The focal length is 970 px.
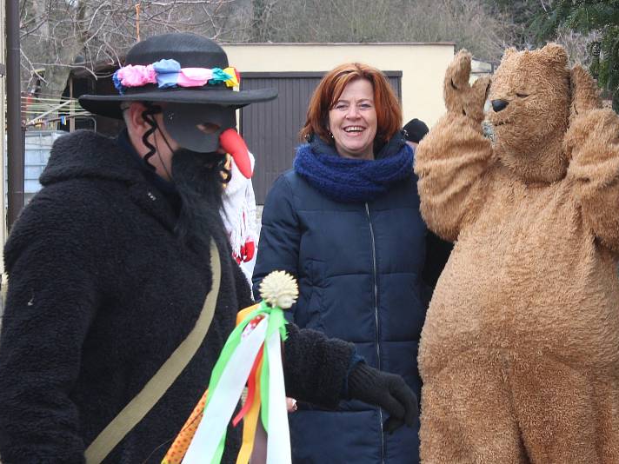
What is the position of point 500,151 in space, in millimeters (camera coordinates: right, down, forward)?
(637, -268, 3243)

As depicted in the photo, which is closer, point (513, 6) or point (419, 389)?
point (419, 389)

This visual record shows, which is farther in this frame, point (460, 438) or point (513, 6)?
point (513, 6)

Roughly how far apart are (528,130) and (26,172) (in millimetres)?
12011

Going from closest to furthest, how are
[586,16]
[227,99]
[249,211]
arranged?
[227,99] → [586,16] → [249,211]

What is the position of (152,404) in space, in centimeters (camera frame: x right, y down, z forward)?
(-32, 35, 197)

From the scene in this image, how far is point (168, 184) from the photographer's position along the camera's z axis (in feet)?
7.07

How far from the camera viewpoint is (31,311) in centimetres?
183

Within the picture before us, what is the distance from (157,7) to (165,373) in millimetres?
17520

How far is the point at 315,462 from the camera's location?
10.7ft

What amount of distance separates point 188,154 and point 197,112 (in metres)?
0.10

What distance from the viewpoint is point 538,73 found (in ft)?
10.4

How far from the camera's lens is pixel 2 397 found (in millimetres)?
1793

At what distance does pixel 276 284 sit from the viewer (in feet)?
7.18

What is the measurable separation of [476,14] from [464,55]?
2193cm

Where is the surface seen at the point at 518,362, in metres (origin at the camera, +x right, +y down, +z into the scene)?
(0.64, 0.40, 2.97)

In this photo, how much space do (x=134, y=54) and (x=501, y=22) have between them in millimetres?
21471

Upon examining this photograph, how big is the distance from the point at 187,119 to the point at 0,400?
0.74 meters

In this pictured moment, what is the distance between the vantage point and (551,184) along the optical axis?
10.2 feet

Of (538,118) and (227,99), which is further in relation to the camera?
(538,118)

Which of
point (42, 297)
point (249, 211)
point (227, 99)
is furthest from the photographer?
point (249, 211)

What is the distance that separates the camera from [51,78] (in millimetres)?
19462

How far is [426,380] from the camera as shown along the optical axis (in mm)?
3189
